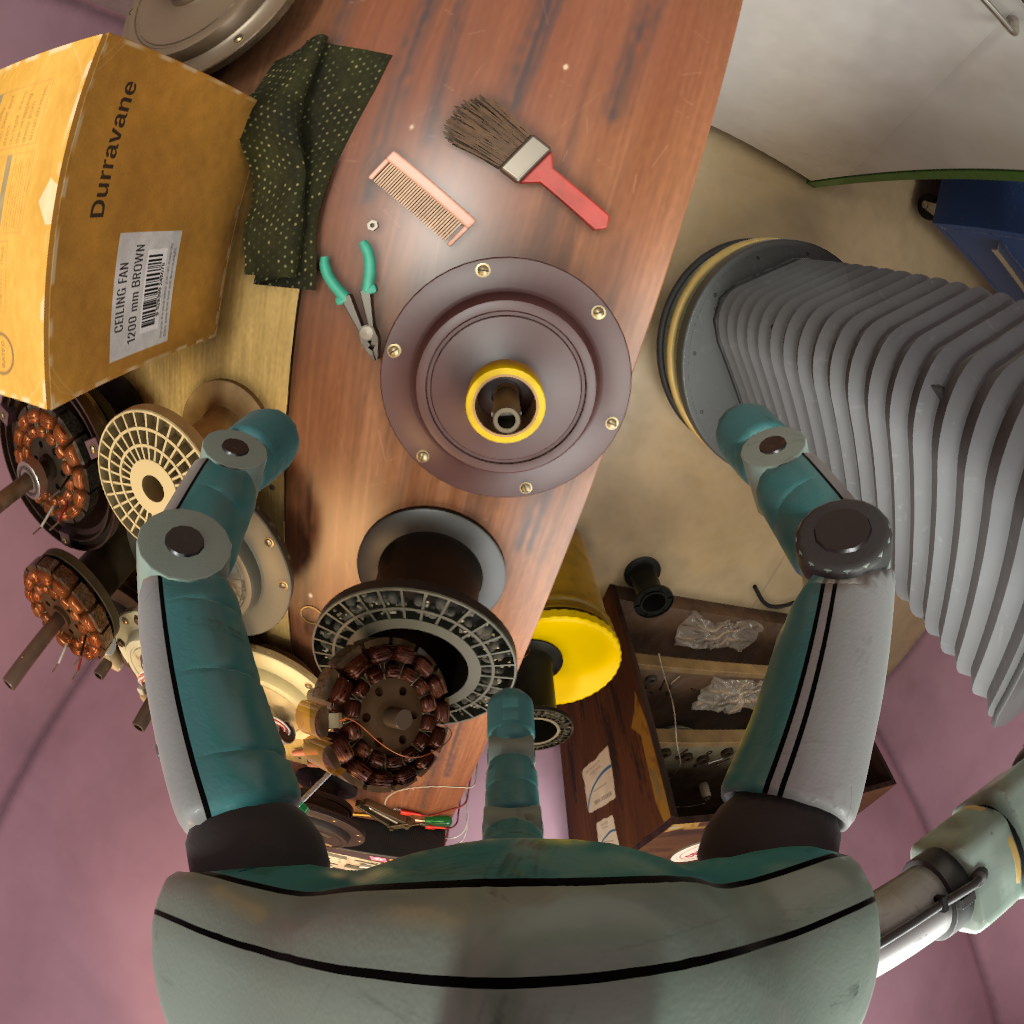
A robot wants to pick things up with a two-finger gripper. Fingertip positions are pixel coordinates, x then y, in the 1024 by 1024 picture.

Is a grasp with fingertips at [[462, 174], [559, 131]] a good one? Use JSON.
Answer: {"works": true}

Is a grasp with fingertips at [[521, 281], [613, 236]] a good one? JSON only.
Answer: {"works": false, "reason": "slips"}

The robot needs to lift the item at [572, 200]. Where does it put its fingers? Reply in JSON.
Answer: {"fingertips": [[504, 195], [555, 134]]}

